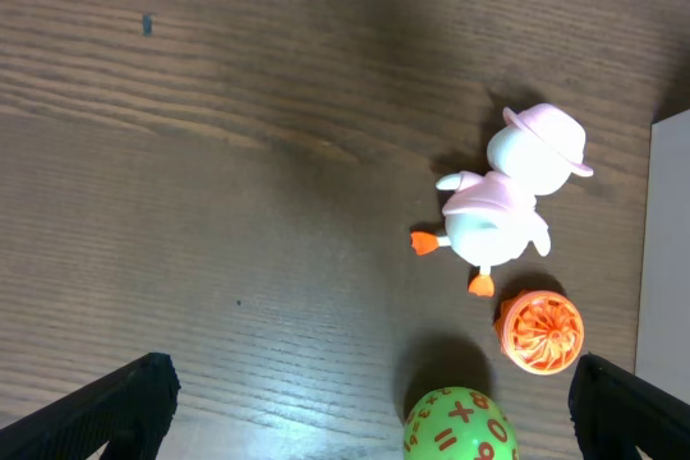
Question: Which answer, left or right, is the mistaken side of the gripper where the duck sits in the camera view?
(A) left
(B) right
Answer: (A) left

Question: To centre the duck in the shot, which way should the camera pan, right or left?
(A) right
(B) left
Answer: (A) right

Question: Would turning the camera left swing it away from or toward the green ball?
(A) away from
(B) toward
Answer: (A) away from

